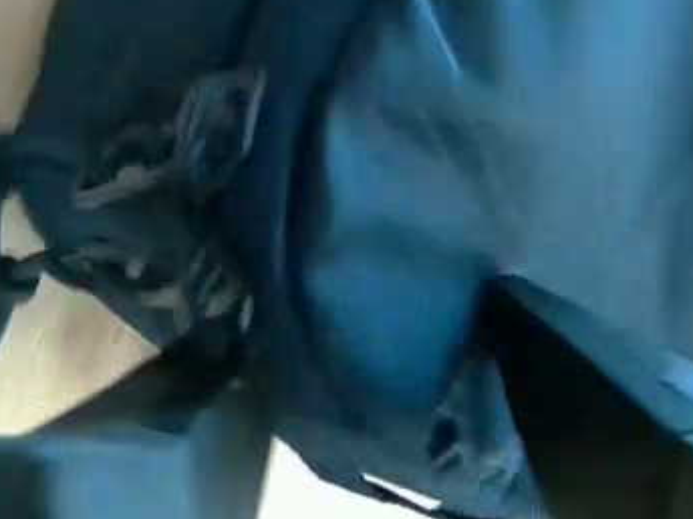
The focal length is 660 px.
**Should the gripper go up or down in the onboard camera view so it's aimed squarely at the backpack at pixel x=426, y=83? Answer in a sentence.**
In the camera picture, the jaws need to travel toward the backpack at pixel x=426, y=83 by going up.

